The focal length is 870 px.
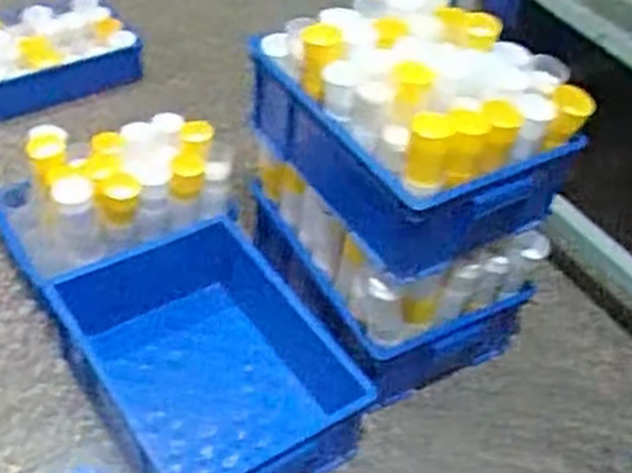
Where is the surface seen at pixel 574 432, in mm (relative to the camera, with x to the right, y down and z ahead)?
(434, 330, 1441)

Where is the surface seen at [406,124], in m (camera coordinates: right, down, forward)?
(0.126, -0.156, 1.195)

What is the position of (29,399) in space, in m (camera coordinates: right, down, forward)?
(-0.454, 0.258, 1.398)

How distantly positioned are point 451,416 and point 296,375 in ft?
0.894

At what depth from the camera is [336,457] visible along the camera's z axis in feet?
4.466

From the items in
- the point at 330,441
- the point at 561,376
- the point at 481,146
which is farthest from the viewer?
the point at 561,376

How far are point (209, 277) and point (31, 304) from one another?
30.6cm

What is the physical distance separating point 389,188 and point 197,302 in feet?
1.536

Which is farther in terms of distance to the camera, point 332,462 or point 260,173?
point 260,173

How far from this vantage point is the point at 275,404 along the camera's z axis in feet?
4.672

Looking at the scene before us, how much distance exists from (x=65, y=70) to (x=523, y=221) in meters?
1.088

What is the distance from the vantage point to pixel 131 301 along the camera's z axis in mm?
1490

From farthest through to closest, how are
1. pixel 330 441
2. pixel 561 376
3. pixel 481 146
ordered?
pixel 561 376, pixel 330 441, pixel 481 146

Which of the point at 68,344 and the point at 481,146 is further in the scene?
the point at 68,344

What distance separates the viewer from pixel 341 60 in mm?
1231

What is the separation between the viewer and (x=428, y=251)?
48.15 inches

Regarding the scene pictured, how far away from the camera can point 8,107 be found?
1.900 metres

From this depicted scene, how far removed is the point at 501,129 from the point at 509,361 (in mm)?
535

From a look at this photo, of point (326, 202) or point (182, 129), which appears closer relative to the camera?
point (326, 202)

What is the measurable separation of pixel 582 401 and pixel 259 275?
59.9 cm

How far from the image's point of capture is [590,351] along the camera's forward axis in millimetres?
1551

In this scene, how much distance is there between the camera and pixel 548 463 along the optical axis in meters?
1.405

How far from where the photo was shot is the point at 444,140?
1.141 metres
